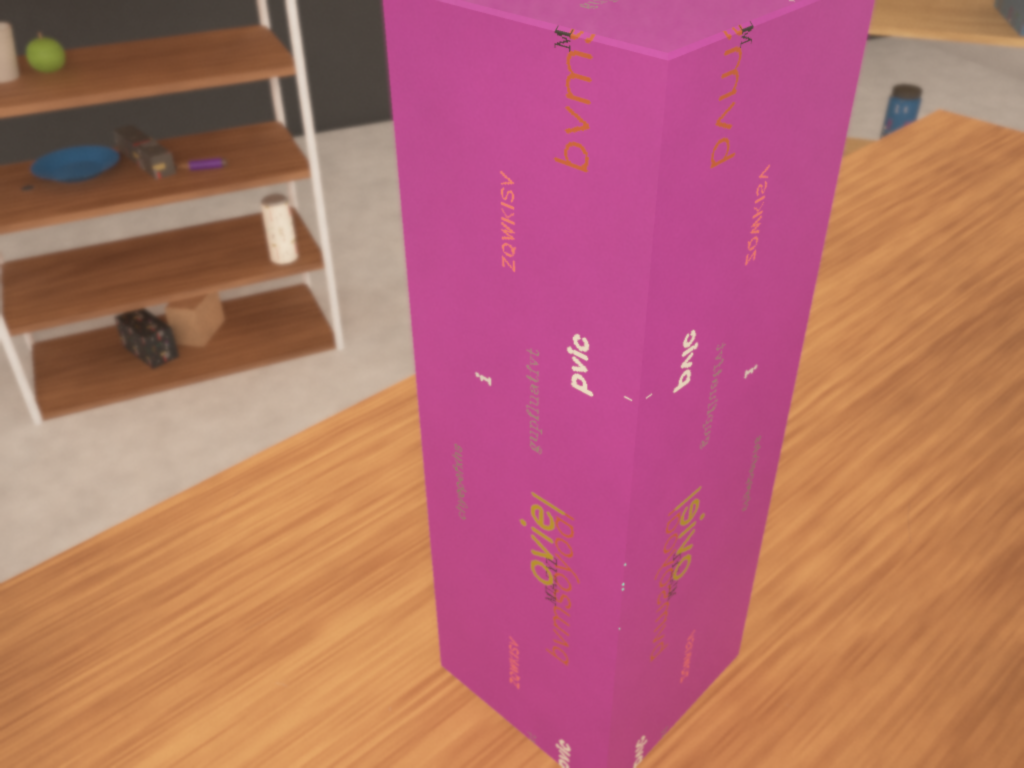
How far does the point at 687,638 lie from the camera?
10.15 inches

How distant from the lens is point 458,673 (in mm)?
293

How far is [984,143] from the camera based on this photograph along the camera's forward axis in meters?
0.636

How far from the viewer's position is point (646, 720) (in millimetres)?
261

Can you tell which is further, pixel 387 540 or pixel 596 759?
pixel 387 540

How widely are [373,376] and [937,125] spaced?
56.23 inches

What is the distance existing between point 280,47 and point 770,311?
5.713 ft

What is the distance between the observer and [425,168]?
0.635 feet

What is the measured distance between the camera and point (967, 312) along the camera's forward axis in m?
0.466

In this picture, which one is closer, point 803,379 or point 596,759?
point 596,759

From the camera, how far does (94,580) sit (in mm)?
331

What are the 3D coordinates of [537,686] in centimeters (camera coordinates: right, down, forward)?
(0.7, 8.3, 26.0)

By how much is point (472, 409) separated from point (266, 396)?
1.751m

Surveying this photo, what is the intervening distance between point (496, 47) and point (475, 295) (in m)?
0.054

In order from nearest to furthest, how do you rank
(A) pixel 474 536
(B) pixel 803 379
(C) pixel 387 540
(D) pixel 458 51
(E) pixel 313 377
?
(D) pixel 458 51 → (A) pixel 474 536 → (C) pixel 387 540 → (B) pixel 803 379 → (E) pixel 313 377

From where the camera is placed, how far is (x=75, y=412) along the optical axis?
1864 mm

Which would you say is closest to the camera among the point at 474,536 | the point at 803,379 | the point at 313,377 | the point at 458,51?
the point at 458,51

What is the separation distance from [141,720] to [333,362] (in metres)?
1.738

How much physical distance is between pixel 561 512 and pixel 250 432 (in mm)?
1679

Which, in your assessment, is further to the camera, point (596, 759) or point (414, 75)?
point (596, 759)

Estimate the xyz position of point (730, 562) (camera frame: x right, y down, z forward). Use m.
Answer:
(0.060, 0.049, 0.258)

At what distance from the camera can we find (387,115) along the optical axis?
3.095 m

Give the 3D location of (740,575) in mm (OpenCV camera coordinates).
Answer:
(65, 55, 270)
